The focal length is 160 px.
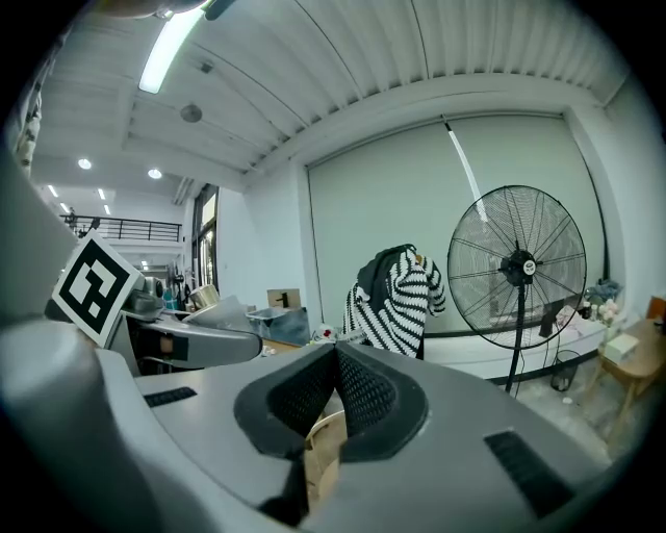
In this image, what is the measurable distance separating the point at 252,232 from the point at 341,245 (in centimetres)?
138.7

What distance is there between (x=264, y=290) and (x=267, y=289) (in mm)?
76

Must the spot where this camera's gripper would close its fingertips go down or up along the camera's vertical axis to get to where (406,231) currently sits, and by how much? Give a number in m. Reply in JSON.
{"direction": "up", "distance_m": 0.363}

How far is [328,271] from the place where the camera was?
1.734 metres

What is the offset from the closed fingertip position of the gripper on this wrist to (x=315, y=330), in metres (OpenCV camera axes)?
(-0.189, 0.659, 1.552)

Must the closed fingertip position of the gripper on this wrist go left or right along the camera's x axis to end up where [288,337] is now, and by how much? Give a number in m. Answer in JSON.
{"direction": "left", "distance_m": 0.400}

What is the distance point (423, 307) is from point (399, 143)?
1612 mm

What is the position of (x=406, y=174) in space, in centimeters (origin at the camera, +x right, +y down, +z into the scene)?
(69.3, -87.5, 130.0)

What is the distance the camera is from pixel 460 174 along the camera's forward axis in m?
1.058

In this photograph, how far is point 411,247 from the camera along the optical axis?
2.991 feet

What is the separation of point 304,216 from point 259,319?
46.92 inches

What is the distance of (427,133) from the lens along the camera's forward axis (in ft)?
3.814

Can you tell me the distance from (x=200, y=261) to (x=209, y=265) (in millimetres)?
950

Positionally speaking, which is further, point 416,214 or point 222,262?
point 222,262

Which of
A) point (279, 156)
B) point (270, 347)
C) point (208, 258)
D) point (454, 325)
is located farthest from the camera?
point (208, 258)

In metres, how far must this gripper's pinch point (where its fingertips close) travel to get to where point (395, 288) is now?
0.706

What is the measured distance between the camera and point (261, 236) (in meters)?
2.004

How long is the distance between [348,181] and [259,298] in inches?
73.19

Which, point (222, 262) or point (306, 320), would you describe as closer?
point (306, 320)

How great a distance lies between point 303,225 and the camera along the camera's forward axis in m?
1.726

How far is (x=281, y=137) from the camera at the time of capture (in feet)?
5.350

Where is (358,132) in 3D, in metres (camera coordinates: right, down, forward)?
(0.269, -1.441, 1.392)

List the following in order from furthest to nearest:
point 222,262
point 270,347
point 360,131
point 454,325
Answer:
point 222,262 > point 360,131 > point 454,325 > point 270,347

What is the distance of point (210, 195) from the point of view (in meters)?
3.854

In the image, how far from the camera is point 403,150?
129.7 cm

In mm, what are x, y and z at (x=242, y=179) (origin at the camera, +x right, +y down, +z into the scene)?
(-1476, -1411, 2172)

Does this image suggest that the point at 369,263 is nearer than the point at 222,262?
Yes
